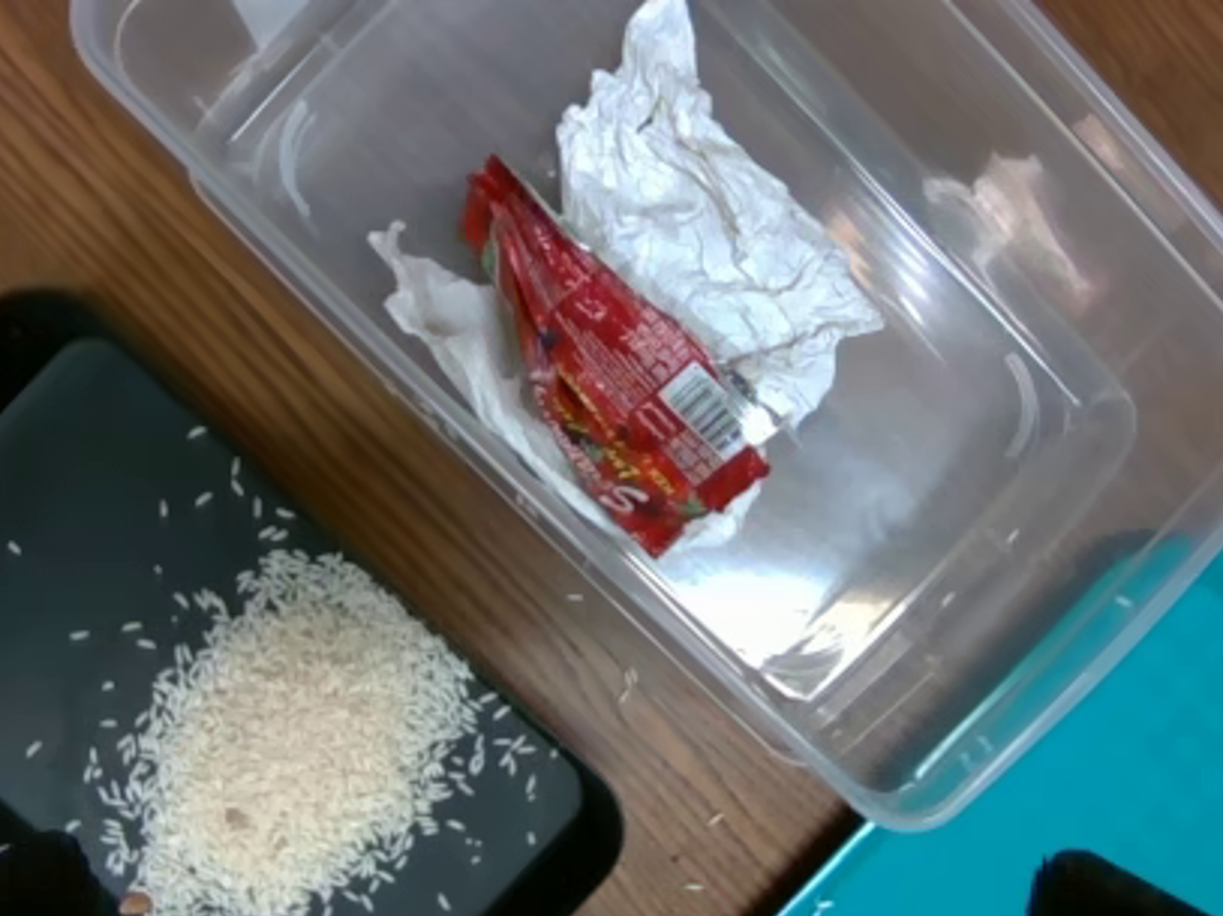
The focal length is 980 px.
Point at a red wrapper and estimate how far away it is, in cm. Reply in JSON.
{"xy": [638, 403], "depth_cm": 31.5}
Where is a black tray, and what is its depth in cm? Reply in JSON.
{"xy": [31, 451], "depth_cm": 33.9}
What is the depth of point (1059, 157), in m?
0.290
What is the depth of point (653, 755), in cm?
36.4
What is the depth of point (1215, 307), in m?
0.274
